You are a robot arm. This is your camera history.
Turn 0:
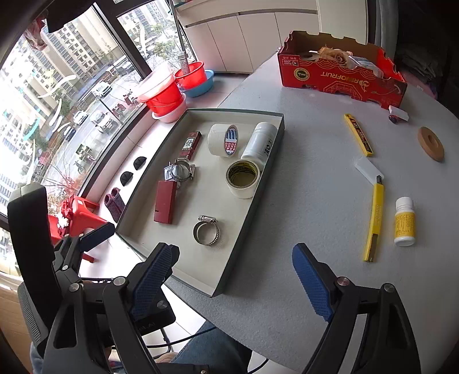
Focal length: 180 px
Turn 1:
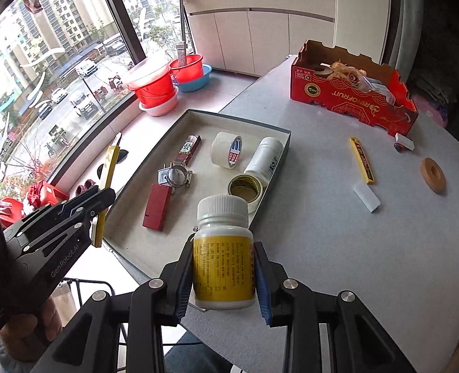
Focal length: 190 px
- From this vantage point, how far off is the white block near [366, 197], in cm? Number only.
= 24.3
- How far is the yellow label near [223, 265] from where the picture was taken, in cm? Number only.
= 8.7
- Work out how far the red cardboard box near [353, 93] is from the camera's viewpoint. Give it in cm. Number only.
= 29.3
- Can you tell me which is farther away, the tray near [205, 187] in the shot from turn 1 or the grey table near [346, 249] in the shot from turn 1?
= tray
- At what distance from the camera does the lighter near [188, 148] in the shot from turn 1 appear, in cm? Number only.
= 33.0
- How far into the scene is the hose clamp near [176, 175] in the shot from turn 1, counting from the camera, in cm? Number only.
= 29.7
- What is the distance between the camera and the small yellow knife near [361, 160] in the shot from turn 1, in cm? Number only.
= 27.8
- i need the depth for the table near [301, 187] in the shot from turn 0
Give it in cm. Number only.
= 23.9
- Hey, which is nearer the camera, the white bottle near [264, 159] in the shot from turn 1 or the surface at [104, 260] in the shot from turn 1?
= white bottle near [264, 159] in the shot from turn 1
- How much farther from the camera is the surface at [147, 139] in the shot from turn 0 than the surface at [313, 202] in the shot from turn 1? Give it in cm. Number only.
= 107.3
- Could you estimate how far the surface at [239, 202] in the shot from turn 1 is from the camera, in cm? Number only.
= 10.6
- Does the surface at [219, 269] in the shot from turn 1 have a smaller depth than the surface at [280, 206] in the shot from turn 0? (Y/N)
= Y.
